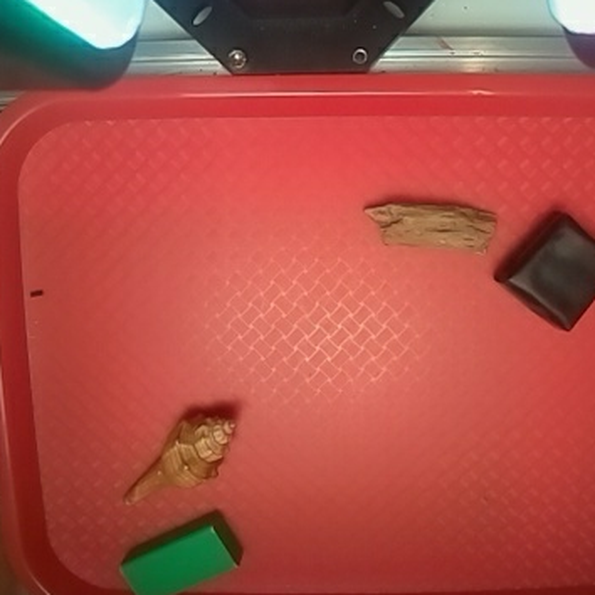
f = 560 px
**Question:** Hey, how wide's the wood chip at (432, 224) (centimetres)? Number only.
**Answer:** 2.3

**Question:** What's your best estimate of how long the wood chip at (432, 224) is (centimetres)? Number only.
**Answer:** 6.3

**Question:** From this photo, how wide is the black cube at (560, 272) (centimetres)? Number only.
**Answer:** 4.4

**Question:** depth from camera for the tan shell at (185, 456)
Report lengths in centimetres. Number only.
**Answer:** 27.6

